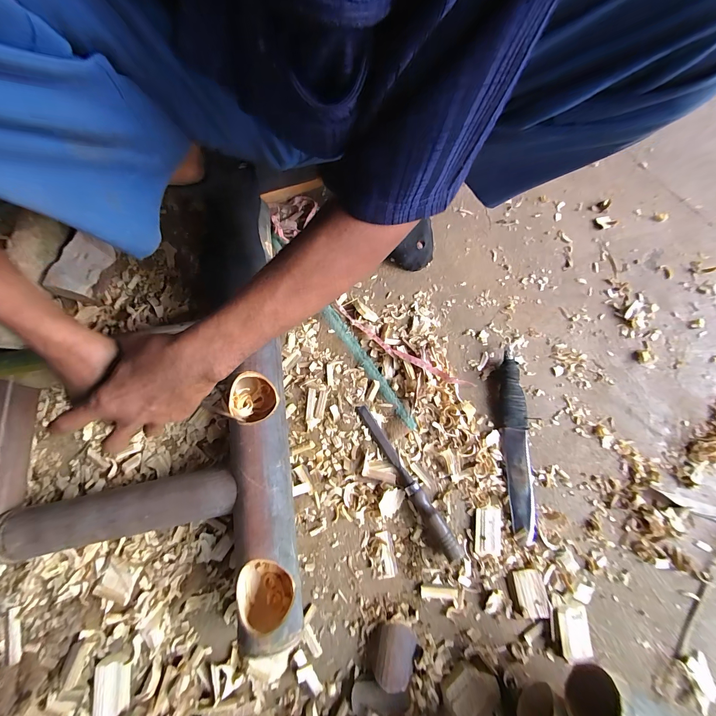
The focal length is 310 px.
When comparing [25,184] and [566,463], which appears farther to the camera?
[566,463]

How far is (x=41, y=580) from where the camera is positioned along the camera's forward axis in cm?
40.1

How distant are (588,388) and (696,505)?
19.8 cm

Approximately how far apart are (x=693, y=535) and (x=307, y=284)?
24.26 inches

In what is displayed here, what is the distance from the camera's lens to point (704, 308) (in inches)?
20.45

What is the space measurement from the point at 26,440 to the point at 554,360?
78.0 centimetres

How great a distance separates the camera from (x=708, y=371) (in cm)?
49.1

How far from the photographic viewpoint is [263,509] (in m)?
0.367

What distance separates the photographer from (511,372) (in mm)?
471

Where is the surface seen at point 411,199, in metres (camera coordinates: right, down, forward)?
(0.039, -0.117, 0.229)

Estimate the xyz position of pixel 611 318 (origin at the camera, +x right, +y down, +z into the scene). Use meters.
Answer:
(0.420, -0.065, 0.515)

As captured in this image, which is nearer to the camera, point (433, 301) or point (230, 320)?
point (230, 320)

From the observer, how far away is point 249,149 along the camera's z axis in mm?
354

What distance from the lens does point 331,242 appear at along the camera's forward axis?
255 mm

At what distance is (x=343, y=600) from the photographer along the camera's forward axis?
412 mm

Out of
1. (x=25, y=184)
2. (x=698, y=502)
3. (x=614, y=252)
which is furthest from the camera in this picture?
(x=614, y=252)

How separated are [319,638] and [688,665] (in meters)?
0.465

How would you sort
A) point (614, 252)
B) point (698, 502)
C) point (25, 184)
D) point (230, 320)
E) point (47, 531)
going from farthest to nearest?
1. point (614, 252)
2. point (698, 502)
3. point (47, 531)
4. point (230, 320)
5. point (25, 184)

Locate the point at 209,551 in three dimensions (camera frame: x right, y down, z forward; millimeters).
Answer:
(-199, 259, 416)

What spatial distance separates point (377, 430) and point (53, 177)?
16.23 inches

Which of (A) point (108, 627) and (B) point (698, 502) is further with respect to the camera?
(B) point (698, 502)

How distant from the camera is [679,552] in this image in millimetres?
424

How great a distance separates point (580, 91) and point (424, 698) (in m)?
0.657
